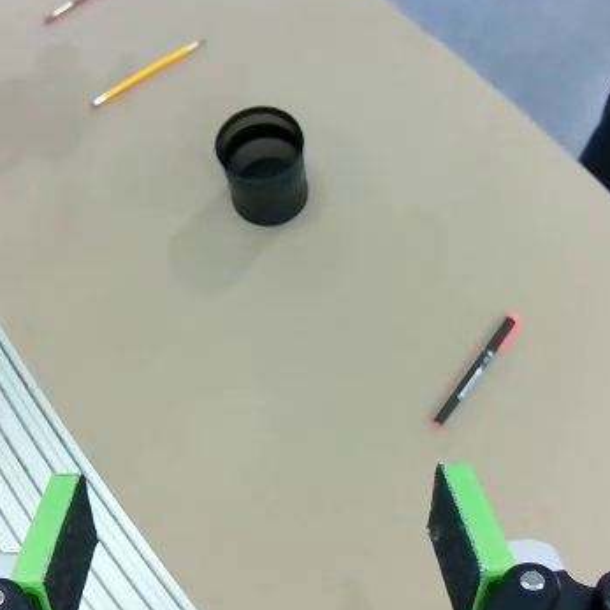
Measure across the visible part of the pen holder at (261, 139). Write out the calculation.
Physical span ~ 12.1 cm
Edge pixels: (257, 107), (266, 226)
Span in pixels = sqrt((266 - 257)**2 + (226 - 107)**2) = 119 px
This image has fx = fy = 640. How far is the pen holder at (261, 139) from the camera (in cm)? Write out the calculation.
Depth = focal length * physical span / span in pixels = 640 * 12.1 / 119 = 65.1 cm
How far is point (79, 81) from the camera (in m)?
0.746
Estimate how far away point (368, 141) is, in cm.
67.3
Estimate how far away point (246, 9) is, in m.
0.751
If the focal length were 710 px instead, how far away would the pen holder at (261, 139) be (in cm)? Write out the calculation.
Depth = focal length * physical span / span in pixels = 710 * 12.1 / 119 = 72.2 cm
